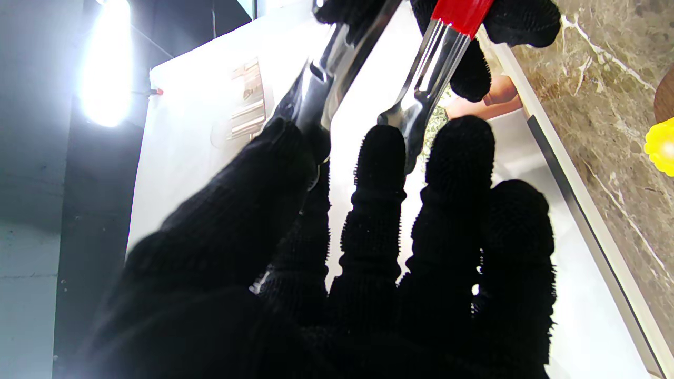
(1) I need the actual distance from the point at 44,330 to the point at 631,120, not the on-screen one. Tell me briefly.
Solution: approx 270.4 centimetres
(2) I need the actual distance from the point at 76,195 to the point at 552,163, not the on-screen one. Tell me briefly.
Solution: approx 258.1 centimetres
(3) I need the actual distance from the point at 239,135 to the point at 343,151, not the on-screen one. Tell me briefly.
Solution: approx 37.9 centimetres
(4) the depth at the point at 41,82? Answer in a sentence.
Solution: It's roughly 170.4 centimetres from the lens.
